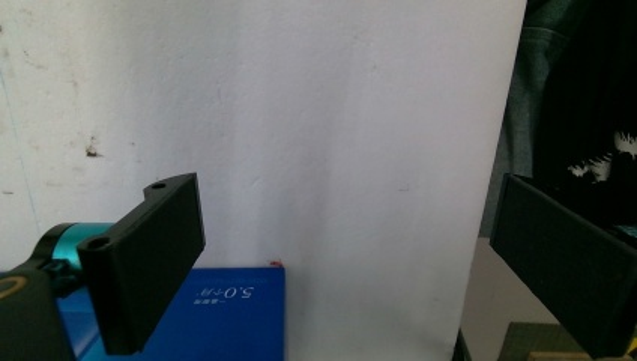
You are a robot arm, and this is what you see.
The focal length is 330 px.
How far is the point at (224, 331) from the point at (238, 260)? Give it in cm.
It's about 6.0 cm.
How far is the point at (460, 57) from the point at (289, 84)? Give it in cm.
It's about 10.6 cm.
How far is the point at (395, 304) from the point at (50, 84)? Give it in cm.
It's about 26.7 cm.
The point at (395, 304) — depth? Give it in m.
Roughly 0.251 m.
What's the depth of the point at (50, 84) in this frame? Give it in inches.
Depth: 7.2 in.
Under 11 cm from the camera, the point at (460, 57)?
no
